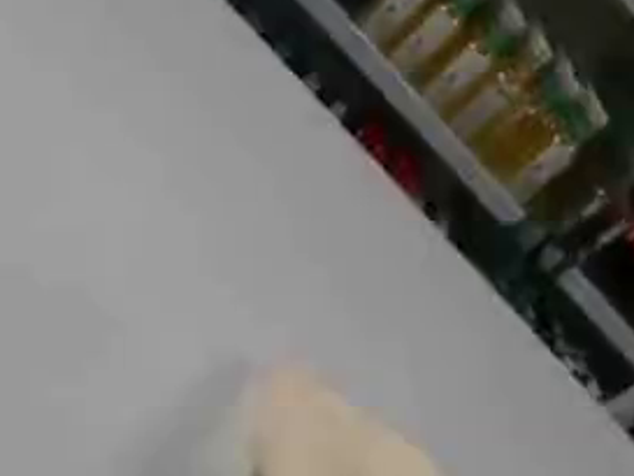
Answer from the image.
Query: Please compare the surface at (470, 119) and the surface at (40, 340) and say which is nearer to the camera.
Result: the surface at (40, 340)
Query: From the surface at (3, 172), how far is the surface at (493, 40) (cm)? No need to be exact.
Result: 114 cm
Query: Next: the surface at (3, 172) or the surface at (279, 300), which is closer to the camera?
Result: the surface at (3, 172)
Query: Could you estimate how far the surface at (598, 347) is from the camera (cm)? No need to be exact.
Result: 158 cm
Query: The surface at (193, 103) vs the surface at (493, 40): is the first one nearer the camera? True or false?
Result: true
